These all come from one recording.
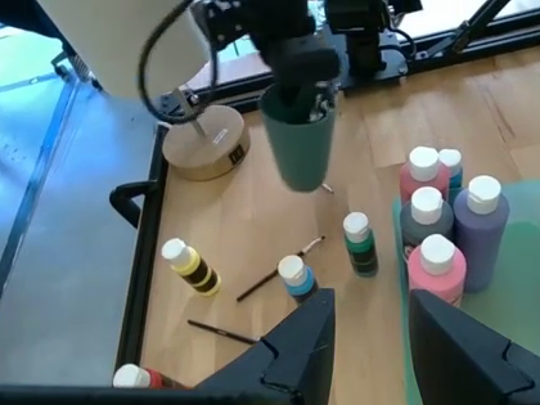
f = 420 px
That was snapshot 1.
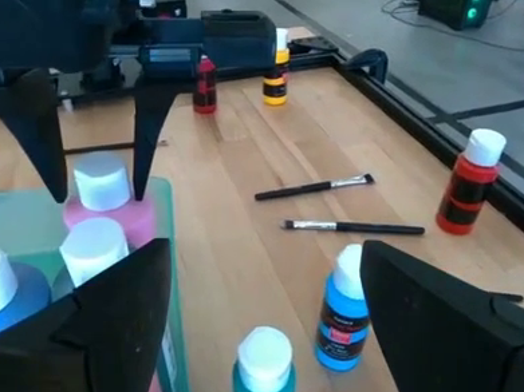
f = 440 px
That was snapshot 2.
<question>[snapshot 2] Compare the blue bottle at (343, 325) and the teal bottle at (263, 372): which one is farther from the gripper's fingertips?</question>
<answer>the blue bottle</answer>
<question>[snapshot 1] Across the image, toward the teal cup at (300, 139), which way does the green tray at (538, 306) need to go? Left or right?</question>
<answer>left</answer>
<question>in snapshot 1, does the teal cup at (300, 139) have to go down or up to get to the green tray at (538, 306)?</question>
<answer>down</answer>
